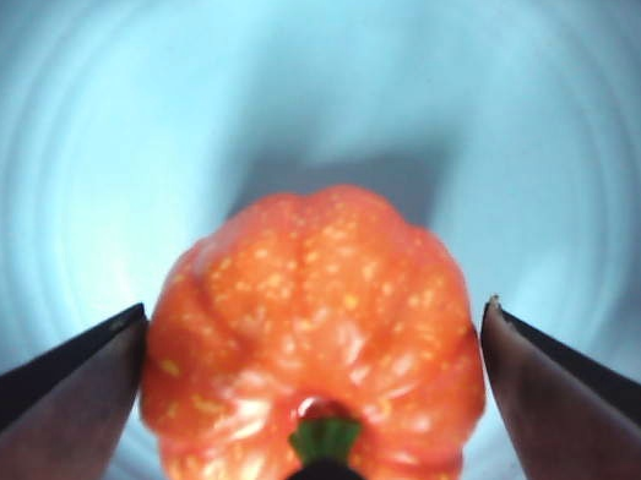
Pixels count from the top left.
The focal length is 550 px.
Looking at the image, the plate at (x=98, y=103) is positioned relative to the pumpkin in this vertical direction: up.
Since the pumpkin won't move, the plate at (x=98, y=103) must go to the right in the image to meet it.
